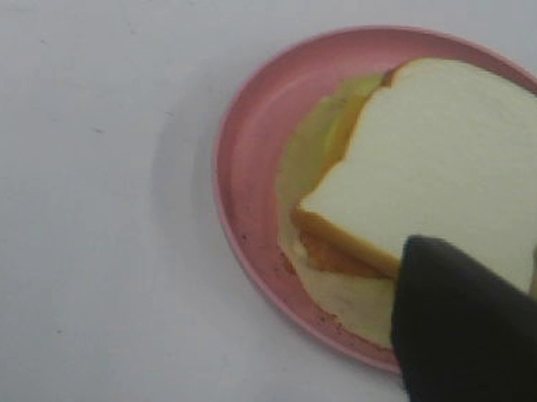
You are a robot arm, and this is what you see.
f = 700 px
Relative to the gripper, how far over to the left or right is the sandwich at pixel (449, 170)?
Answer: 14.1cm to the right.
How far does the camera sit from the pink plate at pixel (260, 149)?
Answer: 40.8cm.
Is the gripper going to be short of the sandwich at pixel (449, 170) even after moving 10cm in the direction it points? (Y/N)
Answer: Y.
